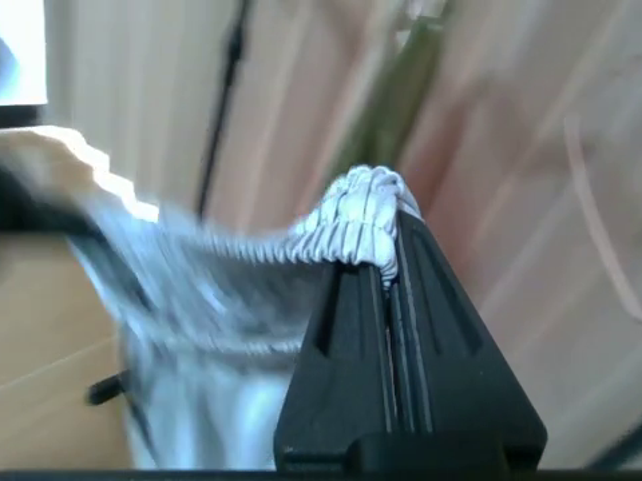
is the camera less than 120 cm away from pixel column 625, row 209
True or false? true
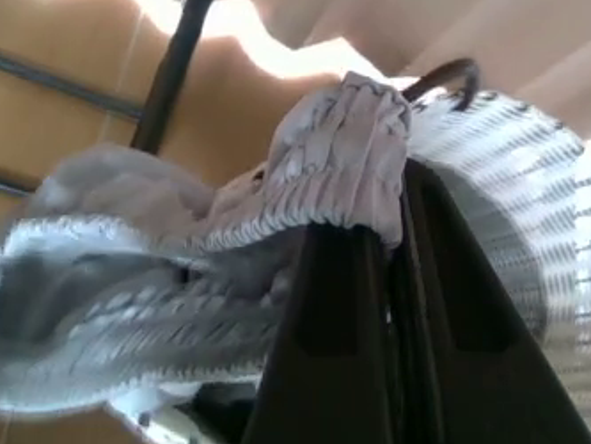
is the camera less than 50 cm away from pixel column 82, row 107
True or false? false
